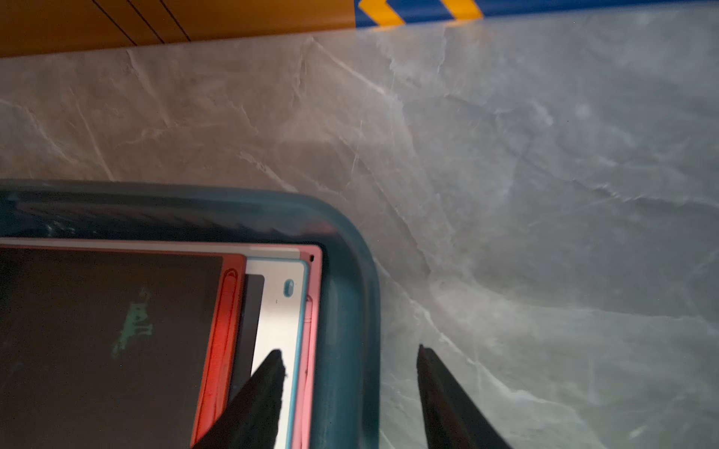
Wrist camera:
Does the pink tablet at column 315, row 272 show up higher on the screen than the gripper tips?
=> yes
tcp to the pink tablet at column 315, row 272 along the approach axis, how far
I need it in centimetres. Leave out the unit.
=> 7.8
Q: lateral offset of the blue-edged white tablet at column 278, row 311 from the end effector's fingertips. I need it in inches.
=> 1.9 to the left
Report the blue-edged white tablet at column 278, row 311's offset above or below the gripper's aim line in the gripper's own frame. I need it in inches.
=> 1.4 down
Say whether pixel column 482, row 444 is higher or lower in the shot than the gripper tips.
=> lower
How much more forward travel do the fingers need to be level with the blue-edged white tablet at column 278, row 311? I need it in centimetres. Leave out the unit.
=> 6.0
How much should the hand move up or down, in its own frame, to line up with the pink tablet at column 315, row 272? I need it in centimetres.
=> 2.0 down
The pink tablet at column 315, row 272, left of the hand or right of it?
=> left
